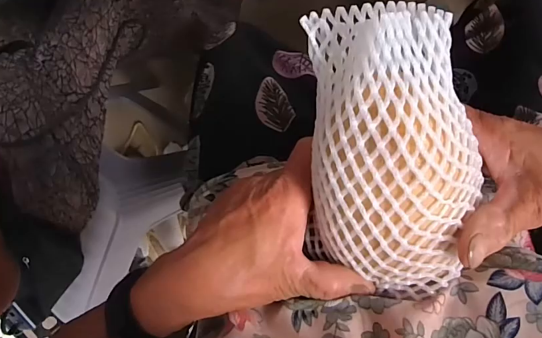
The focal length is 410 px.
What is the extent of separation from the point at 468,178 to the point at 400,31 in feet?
0.259

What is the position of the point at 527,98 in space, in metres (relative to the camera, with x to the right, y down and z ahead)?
(0.245, -0.063, 0.331)

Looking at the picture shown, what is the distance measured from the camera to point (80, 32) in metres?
0.456

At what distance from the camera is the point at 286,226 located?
0.216 meters

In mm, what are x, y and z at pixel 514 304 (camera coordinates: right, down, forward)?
(123, 75, 176)

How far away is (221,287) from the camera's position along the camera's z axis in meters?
0.208

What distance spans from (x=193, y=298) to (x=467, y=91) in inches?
13.35

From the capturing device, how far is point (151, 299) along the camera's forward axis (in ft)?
0.715

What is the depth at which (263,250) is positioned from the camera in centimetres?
21.2

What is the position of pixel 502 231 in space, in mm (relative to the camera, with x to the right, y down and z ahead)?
(112, 34, 176)

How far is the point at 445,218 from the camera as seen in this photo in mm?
181

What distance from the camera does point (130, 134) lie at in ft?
3.355

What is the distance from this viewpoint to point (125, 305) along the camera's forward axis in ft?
0.740

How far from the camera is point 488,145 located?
197 millimetres
